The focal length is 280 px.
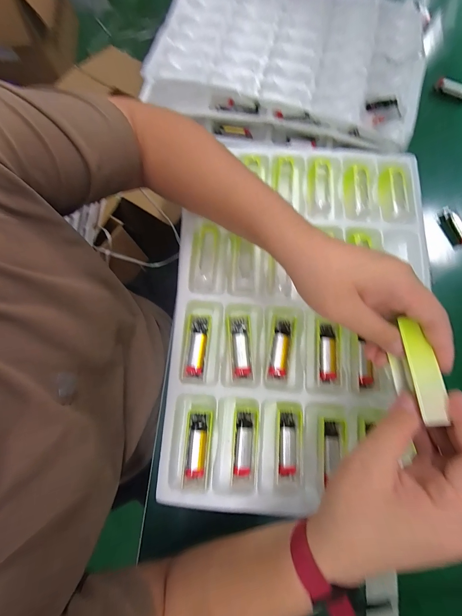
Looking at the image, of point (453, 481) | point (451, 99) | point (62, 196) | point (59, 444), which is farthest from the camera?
point (451, 99)

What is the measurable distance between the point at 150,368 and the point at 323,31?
66.3 centimetres

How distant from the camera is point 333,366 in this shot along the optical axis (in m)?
0.323

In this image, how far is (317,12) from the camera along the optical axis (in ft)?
1.678

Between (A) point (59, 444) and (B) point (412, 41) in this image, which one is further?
(B) point (412, 41)

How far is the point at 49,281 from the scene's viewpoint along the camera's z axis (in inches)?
9.01

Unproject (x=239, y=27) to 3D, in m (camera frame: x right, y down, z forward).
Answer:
(0.015, -0.501, 0.493)

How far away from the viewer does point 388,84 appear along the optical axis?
1.586ft

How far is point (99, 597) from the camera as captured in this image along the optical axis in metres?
0.235

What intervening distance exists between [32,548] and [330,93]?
68.0 cm

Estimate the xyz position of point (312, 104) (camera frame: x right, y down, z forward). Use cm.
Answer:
(13.6, -34.0, 46.0)

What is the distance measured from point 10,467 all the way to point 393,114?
2.202 ft

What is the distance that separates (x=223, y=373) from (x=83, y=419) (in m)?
0.149

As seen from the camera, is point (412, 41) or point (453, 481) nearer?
point (453, 481)

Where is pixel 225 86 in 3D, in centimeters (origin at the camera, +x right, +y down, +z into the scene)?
(-0.9, -36.5, 45.4)

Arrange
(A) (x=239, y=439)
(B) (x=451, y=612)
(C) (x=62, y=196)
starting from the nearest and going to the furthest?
(C) (x=62, y=196) → (A) (x=239, y=439) → (B) (x=451, y=612)

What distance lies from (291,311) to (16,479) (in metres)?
0.293

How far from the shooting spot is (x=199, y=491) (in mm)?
295

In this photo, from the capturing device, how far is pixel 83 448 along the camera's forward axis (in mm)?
258

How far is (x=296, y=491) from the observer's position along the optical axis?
0.300 m

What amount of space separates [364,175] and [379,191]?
0.118 feet

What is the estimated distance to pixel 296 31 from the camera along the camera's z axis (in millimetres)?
499

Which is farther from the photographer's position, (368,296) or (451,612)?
(451,612)
